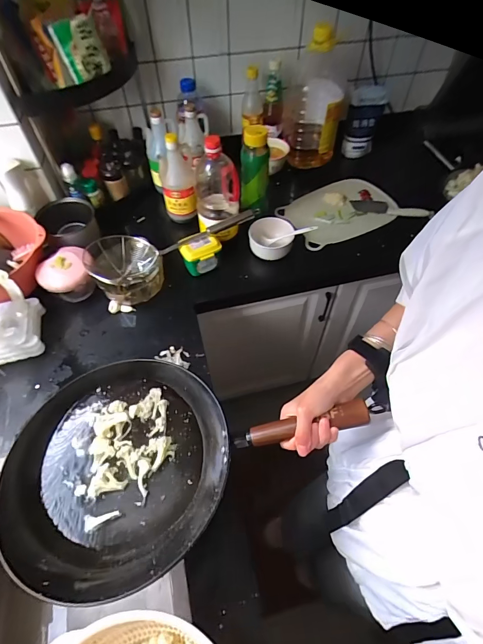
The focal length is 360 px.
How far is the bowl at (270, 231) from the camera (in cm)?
91.2
